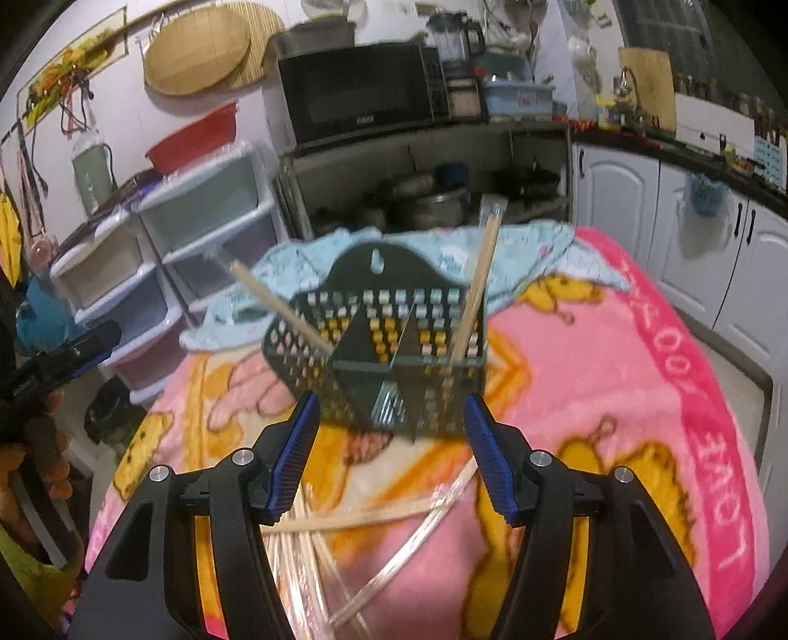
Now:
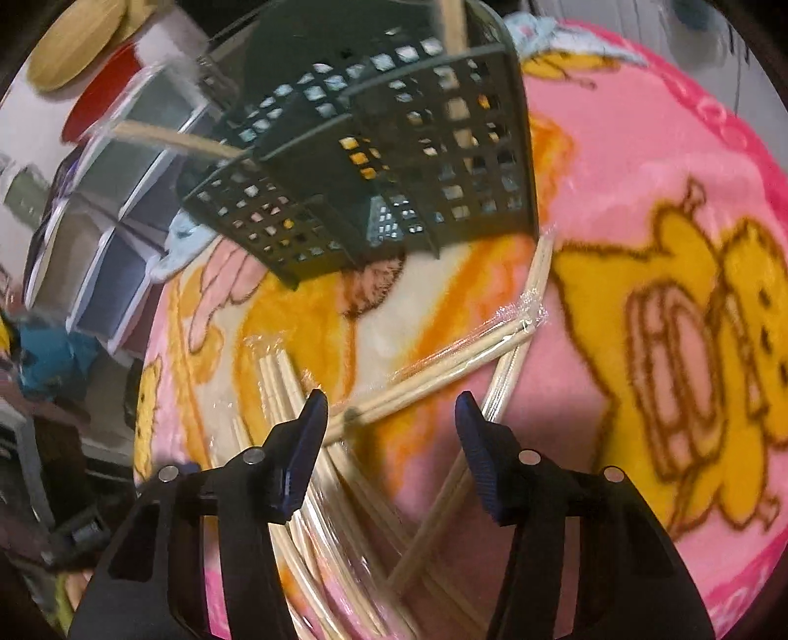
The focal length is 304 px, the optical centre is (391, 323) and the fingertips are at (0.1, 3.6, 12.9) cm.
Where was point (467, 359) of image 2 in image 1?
[411, 508]
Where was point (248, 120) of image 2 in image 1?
[321, 304]
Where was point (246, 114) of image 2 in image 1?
[321, 298]
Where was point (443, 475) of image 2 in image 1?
[379, 570]
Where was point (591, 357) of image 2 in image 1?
[484, 524]
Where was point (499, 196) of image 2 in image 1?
[458, 421]
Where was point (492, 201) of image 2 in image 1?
[454, 422]
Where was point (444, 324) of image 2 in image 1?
[404, 485]
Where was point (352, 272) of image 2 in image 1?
[355, 433]
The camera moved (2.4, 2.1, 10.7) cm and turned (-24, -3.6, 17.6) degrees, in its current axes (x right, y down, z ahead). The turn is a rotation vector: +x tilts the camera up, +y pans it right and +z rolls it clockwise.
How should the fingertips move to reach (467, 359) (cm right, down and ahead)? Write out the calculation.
Same point in image 1: (411, 508)
Lens distortion: too large to triangulate
Depth by eye ≈ 13.0 cm
Right of the camera = (x - centre x) * depth / focal length = (467 - 391) * 13.0 / 304 = 3.2 cm
Down from the camera = (y - centre y) * depth / focal length = (359 - 323) * 13.0 / 304 = 1.5 cm
Offset = (right, down, depth) - fingertips = (3.2, 1.5, 13.0) - (0.1, 3.6, 12.9) = (3.1, -2.1, 0.1) cm
Between the fingers? no
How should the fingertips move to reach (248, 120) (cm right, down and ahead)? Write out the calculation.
Same point in image 1: (321, 304)
Lens distortion: too large to triangulate
Depth by eye ≈ 15.1 cm
Right of the camera ≈ -9.5 cm
Down from the camera ≈ -13.4 cm
Offset = (right, down, depth) - fingertips = (-9.5, -13.4, 15.1) - (0.1, 3.6, 12.9) = (-9.6, -17.0, 2.2) cm
Between the fingers? no
